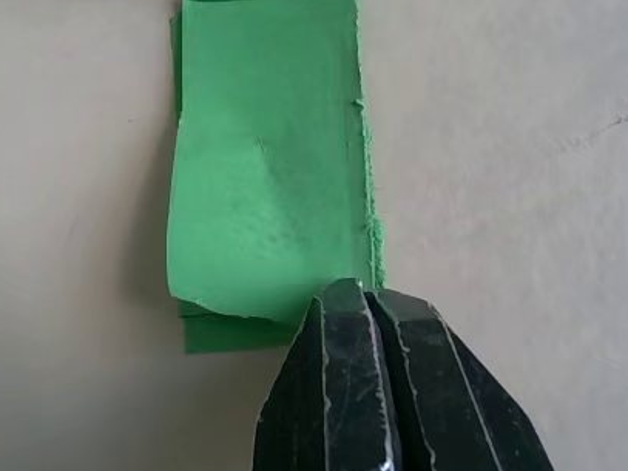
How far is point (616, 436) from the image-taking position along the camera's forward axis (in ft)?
0.312

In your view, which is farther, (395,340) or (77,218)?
(77,218)

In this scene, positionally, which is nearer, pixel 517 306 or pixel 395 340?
pixel 395 340

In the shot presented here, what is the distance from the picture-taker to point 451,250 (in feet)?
0.357

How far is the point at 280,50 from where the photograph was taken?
0.125 m

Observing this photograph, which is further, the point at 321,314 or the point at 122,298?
the point at 122,298

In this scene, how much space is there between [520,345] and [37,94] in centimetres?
10.5

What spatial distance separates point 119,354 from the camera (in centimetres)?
10.2

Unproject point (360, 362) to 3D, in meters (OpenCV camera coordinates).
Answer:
(0.005, 0.015, 0.070)

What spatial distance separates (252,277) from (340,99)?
0.040 metres

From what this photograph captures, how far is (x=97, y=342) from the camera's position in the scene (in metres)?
0.103

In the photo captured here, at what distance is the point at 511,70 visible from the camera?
122 millimetres

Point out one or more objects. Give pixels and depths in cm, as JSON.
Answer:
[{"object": "folded sheet", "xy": [273, 156], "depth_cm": 11.6}]

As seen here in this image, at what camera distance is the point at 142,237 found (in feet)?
0.363

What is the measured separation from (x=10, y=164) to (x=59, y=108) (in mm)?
15

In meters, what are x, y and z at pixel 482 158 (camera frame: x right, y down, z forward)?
(0.032, -0.015, 0.115)

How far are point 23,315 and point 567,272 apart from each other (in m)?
0.096

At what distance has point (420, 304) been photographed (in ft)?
0.291
